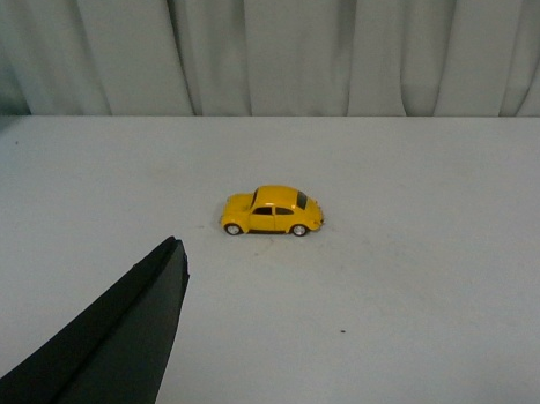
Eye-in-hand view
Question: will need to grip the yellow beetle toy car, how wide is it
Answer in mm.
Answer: I'd say 46 mm.

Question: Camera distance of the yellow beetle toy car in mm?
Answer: 438 mm.

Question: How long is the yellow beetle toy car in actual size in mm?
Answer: Approximately 96 mm.

